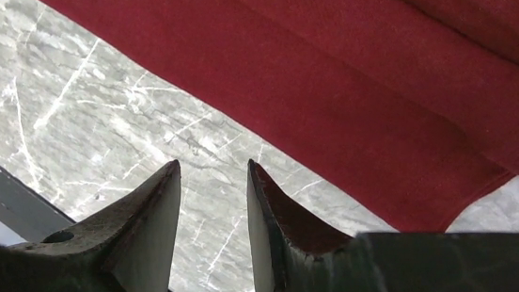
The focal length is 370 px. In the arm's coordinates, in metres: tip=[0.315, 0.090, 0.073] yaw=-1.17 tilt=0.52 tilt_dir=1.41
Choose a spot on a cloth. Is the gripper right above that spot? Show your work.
Cloth: pixel (346, 27)
Spot straight below the gripper: (262, 106)
Offset right in the picture ≈ 0.034 m
Offset up in the picture ≈ 0.046 m
Picture right, in the arm's axes = (cos(yaw), sin(yaw)) = (cos(-1.17), sin(-1.17)) = (0.390, -0.921)
Picture up, in the arm's axes = (-sin(yaw), cos(yaw)) = (0.921, 0.390)
Move = offset right · picture right + offset up · picture up = 0.034 · (0.390, -0.921) + 0.046 · (0.921, 0.390) = (0.056, -0.013) m
Target = tip + move = (0.315, 0.090) + (0.056, -0.013) = (0.371, 0.077) m
Length of the move = √(0.056² + (-0.013)²) = 0.057 m
Lined up (within 0.02 m)? 0.057 ≥ 0.02, so no
